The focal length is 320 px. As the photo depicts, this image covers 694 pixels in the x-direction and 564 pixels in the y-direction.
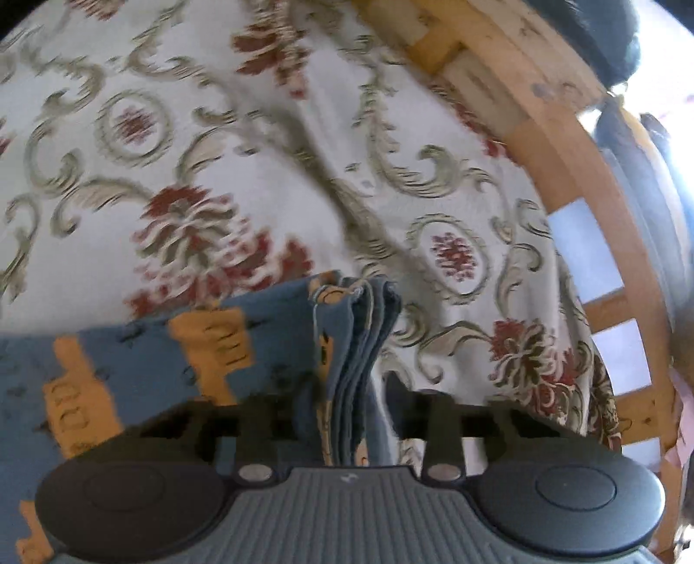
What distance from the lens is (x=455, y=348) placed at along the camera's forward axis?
254 mm

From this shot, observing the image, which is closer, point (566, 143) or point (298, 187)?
point (298, 187)

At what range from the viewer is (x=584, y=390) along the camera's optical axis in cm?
25.9

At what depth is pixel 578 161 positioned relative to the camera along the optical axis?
30.8 centimetres

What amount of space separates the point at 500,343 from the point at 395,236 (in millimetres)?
130

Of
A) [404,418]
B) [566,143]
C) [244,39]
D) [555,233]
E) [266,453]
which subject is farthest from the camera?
[555,233]

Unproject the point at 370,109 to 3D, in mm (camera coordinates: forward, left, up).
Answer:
(248, -17, 168)

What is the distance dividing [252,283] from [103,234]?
0.103m

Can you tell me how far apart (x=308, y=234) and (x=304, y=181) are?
0.154ft

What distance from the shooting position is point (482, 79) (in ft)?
1.130

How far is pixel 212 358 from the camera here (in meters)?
0.165

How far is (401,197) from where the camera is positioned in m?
0.259

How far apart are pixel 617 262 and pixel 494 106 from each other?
0.272 meters

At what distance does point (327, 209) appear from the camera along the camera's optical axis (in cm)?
25.2

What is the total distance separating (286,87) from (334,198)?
119 mm

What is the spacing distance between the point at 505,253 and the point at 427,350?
11.2cm

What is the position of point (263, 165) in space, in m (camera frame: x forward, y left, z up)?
(0.220, 0.065, 0.102)

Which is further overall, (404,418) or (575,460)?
(404,418)

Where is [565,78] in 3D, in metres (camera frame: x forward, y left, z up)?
(0.277, -0.285, 0.295)

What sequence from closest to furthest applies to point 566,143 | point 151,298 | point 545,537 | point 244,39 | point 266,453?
point 545,537, point 266,453, point 151,298, point 244,39, point 566,143

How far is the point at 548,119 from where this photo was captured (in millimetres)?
307

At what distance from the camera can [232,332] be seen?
173mm

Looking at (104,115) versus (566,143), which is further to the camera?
(566,143)
